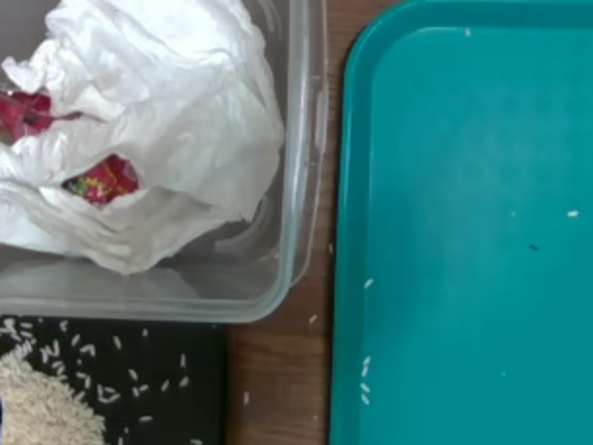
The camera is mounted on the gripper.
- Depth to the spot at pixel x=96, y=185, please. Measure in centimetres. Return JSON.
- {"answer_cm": 29.2}
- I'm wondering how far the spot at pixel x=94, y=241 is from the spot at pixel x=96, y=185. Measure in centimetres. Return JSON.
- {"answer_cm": 2.7}
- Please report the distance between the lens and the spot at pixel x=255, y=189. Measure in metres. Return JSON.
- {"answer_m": 0.325}
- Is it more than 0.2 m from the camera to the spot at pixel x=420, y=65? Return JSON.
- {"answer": true}
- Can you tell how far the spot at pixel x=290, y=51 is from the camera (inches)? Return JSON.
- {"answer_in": 9.7}
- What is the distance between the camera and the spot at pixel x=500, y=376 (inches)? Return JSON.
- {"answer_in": 13.5}
